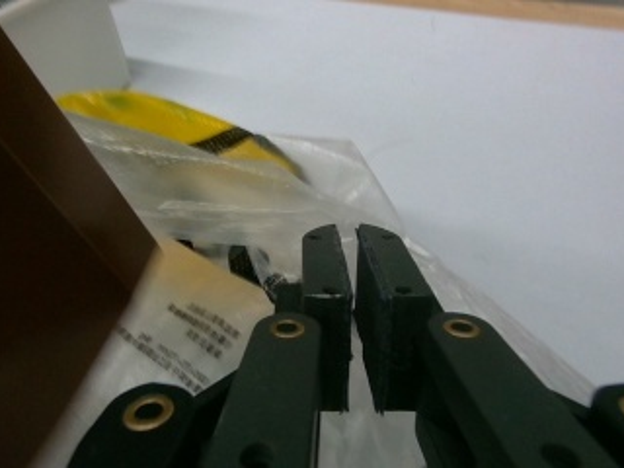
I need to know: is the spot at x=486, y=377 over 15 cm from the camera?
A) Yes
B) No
B
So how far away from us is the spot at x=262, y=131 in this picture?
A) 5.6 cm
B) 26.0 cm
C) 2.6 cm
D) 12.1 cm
B
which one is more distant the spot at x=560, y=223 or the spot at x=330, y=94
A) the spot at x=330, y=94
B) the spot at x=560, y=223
A
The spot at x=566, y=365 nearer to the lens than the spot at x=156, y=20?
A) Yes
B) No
A
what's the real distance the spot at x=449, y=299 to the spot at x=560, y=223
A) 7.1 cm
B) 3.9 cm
A
